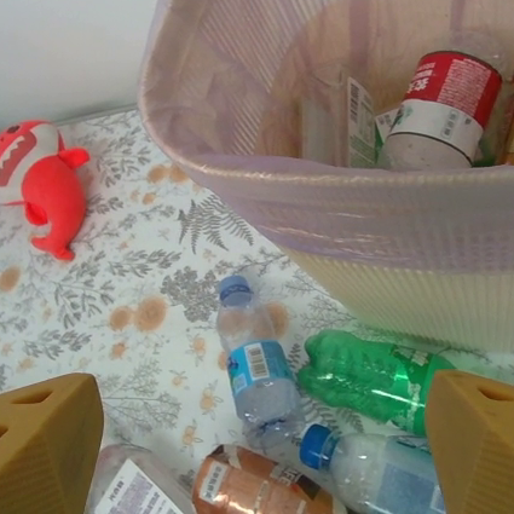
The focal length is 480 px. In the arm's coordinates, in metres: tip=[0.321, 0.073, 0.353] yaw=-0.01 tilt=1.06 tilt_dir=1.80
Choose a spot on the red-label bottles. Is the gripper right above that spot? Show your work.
Red-label bottles: at (442, 103)
Where the gripper would land: (440, 484)
Error right in the picture ~ 0.059 m
Error up in the picture ~ 0.213 m
Picture right, in the arm's axes = (cos(yaw), sin(yaw)) = (cos(-0.01), sin(-0.01)) = (1.000, -0.010)
Picture up, in the arm's axes = (-sin(yaw), cos(yaw)) = (0.010, 1.000)
Move = error right * picture right + error up * picture up = 0.059 * (1.000, -0.010) + 0.213 * (0.010, 1.000) = (0.061, 0.212) m
Target = tip + move = (0.321, 0.073) + (0.061, 0.212) = (0.382, 0.285) m
Distance to move = sqrt(0.061**2 + 0.212**2) = 0.221 m
Lined up (within 0.02 m)? 0.221 >= 0.02, so no
